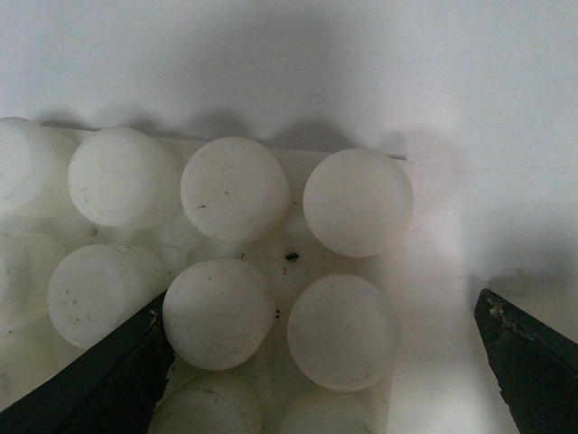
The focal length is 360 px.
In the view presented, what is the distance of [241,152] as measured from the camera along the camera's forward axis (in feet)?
0.28

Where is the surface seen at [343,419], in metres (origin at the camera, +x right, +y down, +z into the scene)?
(0.013, 0.047, 0.084)

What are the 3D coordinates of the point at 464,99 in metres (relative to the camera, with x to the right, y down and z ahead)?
(0.051, -0.036, 0.104)

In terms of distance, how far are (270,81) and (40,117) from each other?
3.10 inches

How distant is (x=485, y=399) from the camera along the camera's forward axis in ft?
0.33

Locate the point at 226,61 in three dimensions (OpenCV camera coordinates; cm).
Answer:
(-2.0, -5.0, 11.3)

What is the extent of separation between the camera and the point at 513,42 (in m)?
0.10

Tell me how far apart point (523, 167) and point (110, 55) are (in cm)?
13.3

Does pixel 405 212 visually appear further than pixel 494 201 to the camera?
No

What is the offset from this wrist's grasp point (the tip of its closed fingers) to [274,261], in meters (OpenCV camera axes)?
(-0.012, -0.011, 0.000)

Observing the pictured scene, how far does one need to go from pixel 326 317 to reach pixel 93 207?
6.4 centimetres

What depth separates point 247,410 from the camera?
0.290ft

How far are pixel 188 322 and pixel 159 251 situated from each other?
0.03 meters

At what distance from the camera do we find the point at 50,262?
4.00 inches

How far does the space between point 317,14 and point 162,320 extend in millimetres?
99

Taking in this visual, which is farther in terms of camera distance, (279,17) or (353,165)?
(279,17)

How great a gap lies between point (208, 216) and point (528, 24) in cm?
10.6

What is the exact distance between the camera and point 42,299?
3.98 inches

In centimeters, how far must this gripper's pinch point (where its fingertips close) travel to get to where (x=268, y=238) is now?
2.2

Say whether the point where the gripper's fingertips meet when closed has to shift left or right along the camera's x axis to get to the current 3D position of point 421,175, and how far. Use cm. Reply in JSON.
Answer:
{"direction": "right", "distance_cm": 3.1}

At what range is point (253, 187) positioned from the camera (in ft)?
0.28

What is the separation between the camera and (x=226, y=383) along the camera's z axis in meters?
0.09

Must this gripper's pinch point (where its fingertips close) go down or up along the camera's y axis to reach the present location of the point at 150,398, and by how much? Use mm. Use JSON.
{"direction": "down", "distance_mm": 20}

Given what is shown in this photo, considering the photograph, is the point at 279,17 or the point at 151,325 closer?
the point at 151,325

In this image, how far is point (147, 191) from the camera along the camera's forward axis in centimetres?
9.1
